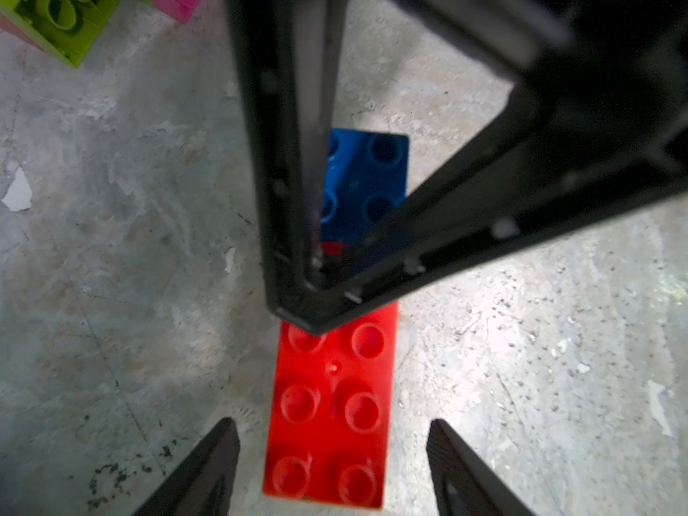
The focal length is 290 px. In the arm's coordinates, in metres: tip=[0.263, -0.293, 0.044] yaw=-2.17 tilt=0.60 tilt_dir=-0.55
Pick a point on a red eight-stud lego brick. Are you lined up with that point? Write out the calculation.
Red eight-stud lego brick: pixel (329, 446)
Going straight down, the gripper lands at: (332, 426)
Offset right in the image ~ 0.000 m
Offset up in the image ~ 0.002 m
Image right, in the arm's axes = (cos(yaw), sin(yaw)) = (cos(-2.17), sin(-2.17)) = (-0.564, -0.826)
Image up, in the arm's axes = (-sin(yaw), cos(yaw)) = (0.826, -0.564)
Move = offset right * image right + offset up * image up = 0.000 * (-0.564, -0.826) + 0.002 * (0.826, -0.564) = (0.002, -0.001) m
Goal = tip + move = (0.263, -0.293) + (0.002, -0.001) = (0.265, -0.294) m
Length of the move = sqrt(0.002**2 + (-0.001)**2) = 0.002 m
Lined up (within 0.02 m)? 0.002 < 0.02, so yes
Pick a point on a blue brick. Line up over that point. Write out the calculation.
Blue brick: pixel (366, 179)
Going straight down, the gripper lands at: (332, 426)
Offset right in the image ~ 0.012 m
Offset up in the image ~ 0.070 m
Image right, in the arm's axes = (cos(yaw), sin(yaw)) = (cos(-2.17), sin(-2.17)) = (-0.564, -0.826)
Image up, in the arm's axes = (-sin(yaw), cos(yaw)) = (0.826, -0.564)
Move = offset right * image right + offset up * image up = 0.012 * (-0.564, -0.826) + 0.070 * (0.826, -0.564) = (0.051, -0.049) m
Goal = tip + move = (0.263, -0.293) + (0.051, -0.049) = (0.314, -0.342) m
Length of the move = sqrt(0.051**2 + (-0.049)**2) = 0.071 m
Lined up already (within 0.02 m)? 0.071 >= 0.02, so no
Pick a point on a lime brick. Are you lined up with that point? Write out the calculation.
Lime brick: pixel (58, 27)
Going straight down, the gripper lands at: (332, 426)
Offset right in the image ~ -0.132 m
Offset up in the image ~ 0.164 m
Image right, in the arm's axes = (cos(yaw), sin(yaw)) = (cos(-2.17), sin(-2.17)) = (-0.564, -0.826)
Image up, in the arm's axes = (-sin(yaw), cos(yaw)) = (0.826, -0.564)
Move = offset right * image right + offset up * image up = -0.132 * (-0.564, -0.826) + 0.164 * (0.826, -0.564) = (0.210, 0.017) m
Goal = tip + move = (0.263, -0.293) + (0.210, 0.017) = (0.473, -0.276) m
Length of the move = sqrt(0.210**2 + 0.017**2) = 0.211 m
Lined up (within 0.02 m)? 0.211 >= 0.02, so no
